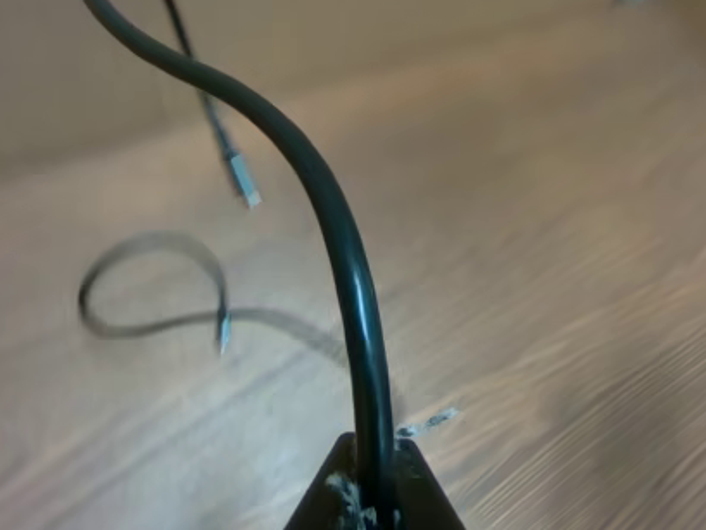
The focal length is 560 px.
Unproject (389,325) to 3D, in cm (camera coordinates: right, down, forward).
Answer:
(3.6, 5.8, 53.9)

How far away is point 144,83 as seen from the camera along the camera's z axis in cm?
52.6

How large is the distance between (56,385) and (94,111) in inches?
9.73

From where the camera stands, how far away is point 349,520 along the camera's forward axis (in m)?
0.067

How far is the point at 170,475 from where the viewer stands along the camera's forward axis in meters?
0.457

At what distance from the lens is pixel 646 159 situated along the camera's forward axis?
68.3 cm

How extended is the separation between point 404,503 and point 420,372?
46.5 cm

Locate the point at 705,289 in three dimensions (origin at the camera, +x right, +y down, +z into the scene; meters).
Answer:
(0.404, 0.028, 0.616)

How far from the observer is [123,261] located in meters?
0.524

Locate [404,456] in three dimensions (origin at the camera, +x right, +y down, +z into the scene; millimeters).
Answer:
(8, 28, 82)

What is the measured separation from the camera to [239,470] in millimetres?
466

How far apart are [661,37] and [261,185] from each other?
0.632 meters

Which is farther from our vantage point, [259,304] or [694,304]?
[694,304]

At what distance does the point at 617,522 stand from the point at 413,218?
0.349m

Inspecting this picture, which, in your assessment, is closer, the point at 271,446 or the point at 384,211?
the point at 271,446

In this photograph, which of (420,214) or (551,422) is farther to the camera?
(420,214)

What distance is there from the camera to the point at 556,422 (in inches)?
20.66

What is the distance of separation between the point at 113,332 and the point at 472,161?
411 mm

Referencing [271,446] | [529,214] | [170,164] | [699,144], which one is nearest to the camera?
[271,446]

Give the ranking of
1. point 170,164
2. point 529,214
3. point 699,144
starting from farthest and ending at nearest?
point 699,144
point 529,214
point 170,164

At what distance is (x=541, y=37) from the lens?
74.3cm

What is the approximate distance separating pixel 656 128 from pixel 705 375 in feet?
1.073

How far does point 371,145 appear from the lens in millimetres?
623
